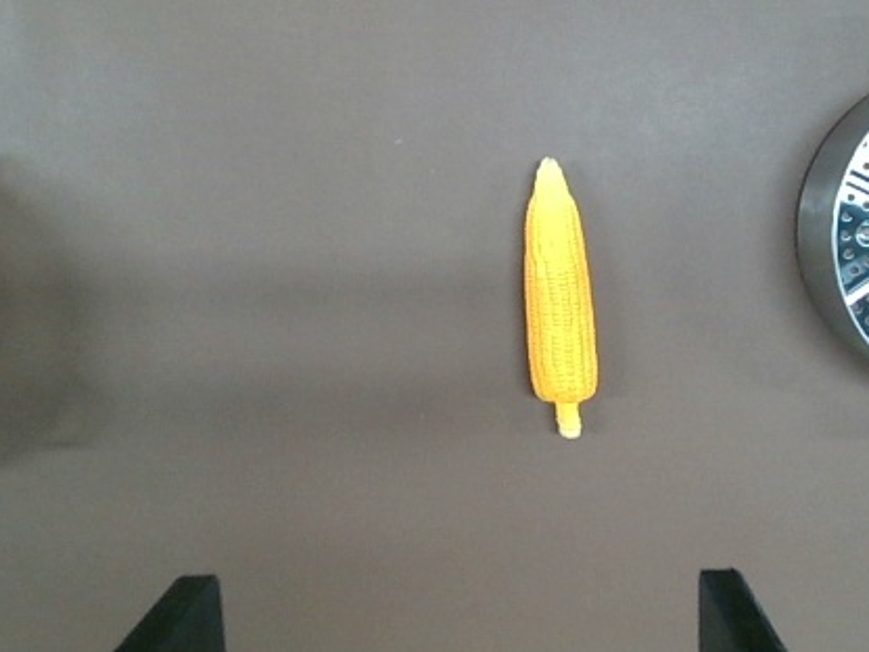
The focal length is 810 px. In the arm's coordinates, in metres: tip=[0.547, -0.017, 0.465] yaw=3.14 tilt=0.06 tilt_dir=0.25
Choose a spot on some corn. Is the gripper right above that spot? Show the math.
Corn: pixel (560, 316)
Where the gripper would land: (528, 294)
Gap right in the image ≈ 0.023 m
Gap up in the image ≈ -0.015 m
Image right, in the arm's axes = (cos(yaw), sin(yaw)) = (cos(3.14), sin(3.14)) = (-1.000, 0.002)
Image up, in the arm's axes = (-sin(yaw), cos(yaw)) = (-0.002, -1.000)
Move = gap right × image right + gap up × image up = 0.023 × (-1.000, 0.002) + (-0.015) × (-0.002, -1.000) = (-0.023, 0.015) m
Target = tip + move = (0.547, -0.017) + (-0.023, 0.015) = (0.524, -0.002) m
Length of the move = √((-0.023)² + 0.015²) = 0.027 m
Lined up (within 0.02 m)? 0.027 ≥ 0.02, so no
